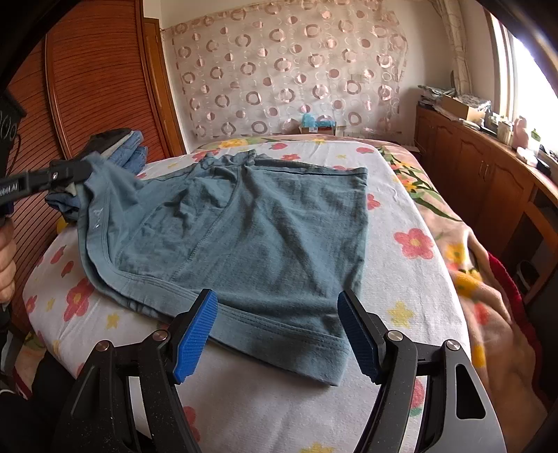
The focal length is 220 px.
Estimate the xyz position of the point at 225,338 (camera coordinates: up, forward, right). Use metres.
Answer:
(-0.054, 0.122, -0.028)

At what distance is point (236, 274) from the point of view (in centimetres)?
15.5

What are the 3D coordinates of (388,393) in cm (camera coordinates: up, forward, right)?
(-4.2, 4.8, 3.2)

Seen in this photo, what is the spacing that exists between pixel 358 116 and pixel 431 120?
75.4cm

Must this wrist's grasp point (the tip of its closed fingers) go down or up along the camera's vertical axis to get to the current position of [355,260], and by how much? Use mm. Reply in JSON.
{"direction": "up", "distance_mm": 25}

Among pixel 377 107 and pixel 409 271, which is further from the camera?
pixel 377 107

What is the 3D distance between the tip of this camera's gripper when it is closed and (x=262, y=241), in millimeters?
61

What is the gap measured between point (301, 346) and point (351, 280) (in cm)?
5.4

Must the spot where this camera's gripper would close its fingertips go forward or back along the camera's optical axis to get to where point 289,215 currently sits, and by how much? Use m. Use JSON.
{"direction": "forward", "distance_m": 0.063}

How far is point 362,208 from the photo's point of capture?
19.6cm

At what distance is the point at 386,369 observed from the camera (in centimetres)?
6.2

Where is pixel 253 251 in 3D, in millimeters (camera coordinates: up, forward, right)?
(-4, 169, -16)

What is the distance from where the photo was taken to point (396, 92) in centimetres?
162.5

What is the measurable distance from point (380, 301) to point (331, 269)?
0.131 ft

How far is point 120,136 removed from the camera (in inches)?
15.21

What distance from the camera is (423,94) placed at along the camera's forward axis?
1524mm

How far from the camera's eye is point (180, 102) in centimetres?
206.0

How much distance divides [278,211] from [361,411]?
165mm

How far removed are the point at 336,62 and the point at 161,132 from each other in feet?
5.534

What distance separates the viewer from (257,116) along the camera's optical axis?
2.111 m

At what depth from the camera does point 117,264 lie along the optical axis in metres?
0.175

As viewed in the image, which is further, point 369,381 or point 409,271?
point 409,271

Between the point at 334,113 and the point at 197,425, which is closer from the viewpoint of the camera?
the point at 197,425

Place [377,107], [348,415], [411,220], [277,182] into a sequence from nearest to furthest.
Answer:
1. [348,415]
2. [411,220]
3. [277,182]
4. [377,107]

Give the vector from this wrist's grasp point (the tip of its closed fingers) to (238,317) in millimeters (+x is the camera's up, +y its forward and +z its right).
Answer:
(-7, 1, -23)

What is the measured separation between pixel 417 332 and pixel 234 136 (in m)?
2.580

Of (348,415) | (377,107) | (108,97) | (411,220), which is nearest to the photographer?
(348,415)
